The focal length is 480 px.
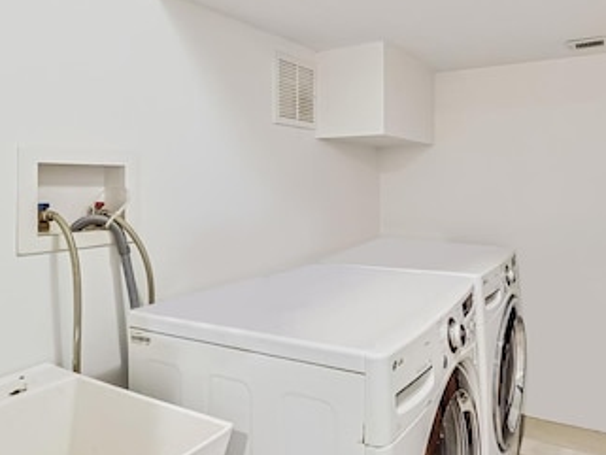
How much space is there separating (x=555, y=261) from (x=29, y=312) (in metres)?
2.20

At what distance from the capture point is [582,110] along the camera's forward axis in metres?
2.21

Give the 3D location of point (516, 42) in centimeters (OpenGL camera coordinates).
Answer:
(95, 81, -205)

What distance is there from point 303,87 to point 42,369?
147 cm

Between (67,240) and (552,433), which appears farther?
(552,433)

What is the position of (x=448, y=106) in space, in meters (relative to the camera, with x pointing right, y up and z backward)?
(0.82, 0.66, -2.61)

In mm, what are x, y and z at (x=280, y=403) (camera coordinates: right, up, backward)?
(-38, -361, -982)

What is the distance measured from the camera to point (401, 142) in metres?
2.55

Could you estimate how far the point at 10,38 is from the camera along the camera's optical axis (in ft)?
4.17

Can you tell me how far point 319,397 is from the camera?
0.92 m

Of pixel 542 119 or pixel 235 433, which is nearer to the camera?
pixel 235 433

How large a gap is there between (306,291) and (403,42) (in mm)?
1288

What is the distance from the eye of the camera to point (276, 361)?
993 mm

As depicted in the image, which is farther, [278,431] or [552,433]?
[552,433]

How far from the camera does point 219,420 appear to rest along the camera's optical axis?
1.01 metres

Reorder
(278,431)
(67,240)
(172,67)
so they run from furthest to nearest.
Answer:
(172,67)
(67,240)
(278,431)

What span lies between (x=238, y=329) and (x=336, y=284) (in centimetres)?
54

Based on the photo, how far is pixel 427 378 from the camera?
3.27ft

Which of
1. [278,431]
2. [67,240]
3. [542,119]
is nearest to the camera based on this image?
[278,431]

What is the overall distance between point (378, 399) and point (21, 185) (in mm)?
997

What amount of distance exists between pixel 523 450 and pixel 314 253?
1384mm

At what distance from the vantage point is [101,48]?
144cm

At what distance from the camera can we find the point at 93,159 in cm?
142
